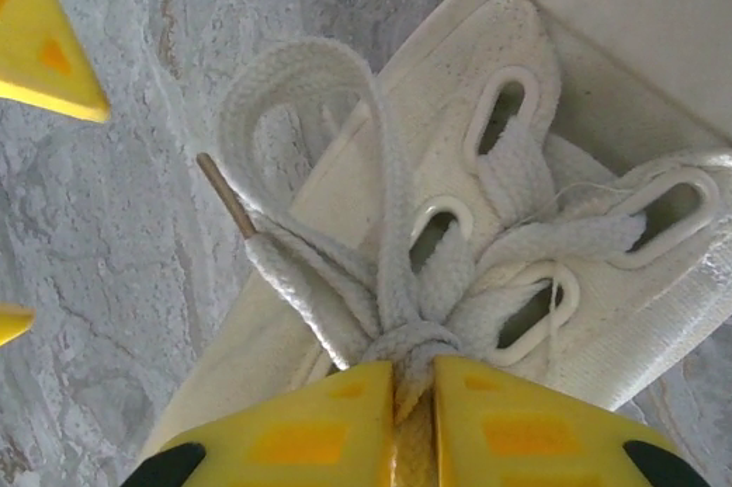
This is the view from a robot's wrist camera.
To increase the gap between the knot at (x=412, y=344) and the shoe at (x=658, y=39) by moving only the knot at (x=412, y=344), do I sweep it right or left in the image?
Answer:
left
In a horizontally flipped copy of this photo, which side would the shoe at (x=658, y=39) be on compared with the knot at (x=412, y=344), right or left?
Answer:
left
